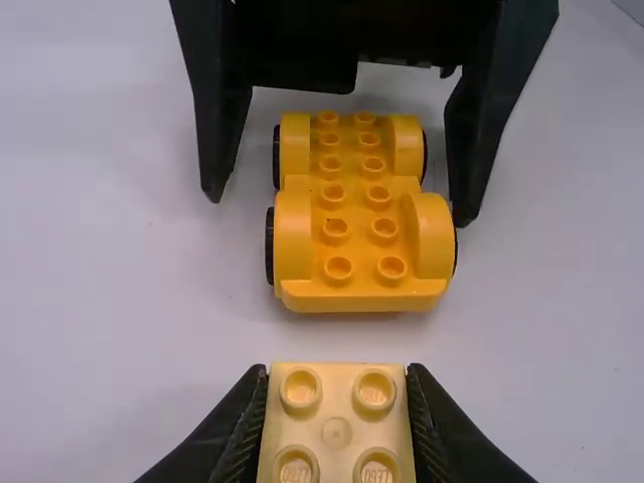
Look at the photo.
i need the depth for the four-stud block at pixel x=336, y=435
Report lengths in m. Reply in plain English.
The z-distance from the camera to the four-stud block at pixel x=336, y=435 is 0.084 metres.
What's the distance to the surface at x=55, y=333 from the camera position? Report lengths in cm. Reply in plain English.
The surface at x=55, y=333 sits 12.5 centimetres from the camera.
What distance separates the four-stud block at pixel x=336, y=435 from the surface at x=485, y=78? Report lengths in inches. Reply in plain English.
The surface at x=485, y=78 lies at a distance from the four-stud block at pixel x=336, y=435 of about 4.9 inches.
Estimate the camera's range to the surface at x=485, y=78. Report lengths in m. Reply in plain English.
The camera is separated from the surface at x=485, y=78 by 0.138 metres.
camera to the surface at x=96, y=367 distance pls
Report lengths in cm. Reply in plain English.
The surface at x=96, y=367 appears at a camera distance of 11.9 centimetres.
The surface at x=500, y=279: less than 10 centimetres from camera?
Nope.
